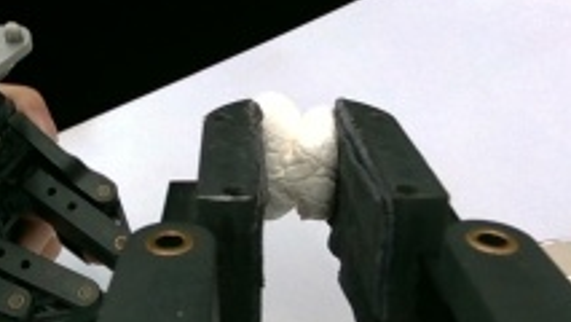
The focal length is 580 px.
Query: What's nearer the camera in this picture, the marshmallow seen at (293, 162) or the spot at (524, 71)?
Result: the marshmallow seen at (293, 162)
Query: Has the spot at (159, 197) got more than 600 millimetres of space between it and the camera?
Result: no
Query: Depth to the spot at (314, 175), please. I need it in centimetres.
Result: ~10.2 centimetres
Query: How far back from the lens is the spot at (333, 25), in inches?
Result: ~21.1 inches
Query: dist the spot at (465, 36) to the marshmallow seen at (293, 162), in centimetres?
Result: ~40.0 centimetres
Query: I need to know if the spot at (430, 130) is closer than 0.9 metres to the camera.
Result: yes
